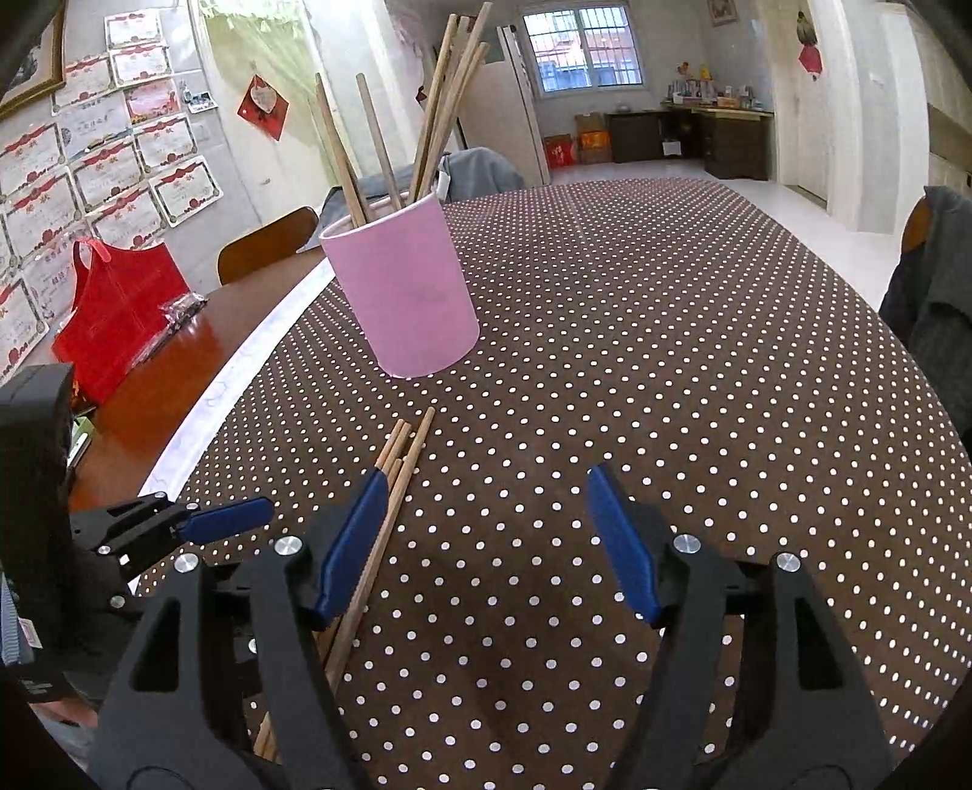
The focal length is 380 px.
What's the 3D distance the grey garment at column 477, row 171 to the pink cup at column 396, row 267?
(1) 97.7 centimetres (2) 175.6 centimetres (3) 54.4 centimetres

3

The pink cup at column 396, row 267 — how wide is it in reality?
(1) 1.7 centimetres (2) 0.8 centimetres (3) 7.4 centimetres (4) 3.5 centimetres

3

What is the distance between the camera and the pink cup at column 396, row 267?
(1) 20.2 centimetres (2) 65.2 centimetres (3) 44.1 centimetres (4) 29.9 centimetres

1

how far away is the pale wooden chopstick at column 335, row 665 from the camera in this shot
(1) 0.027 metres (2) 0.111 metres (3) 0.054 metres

2

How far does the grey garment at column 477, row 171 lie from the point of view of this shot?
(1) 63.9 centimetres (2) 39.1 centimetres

1

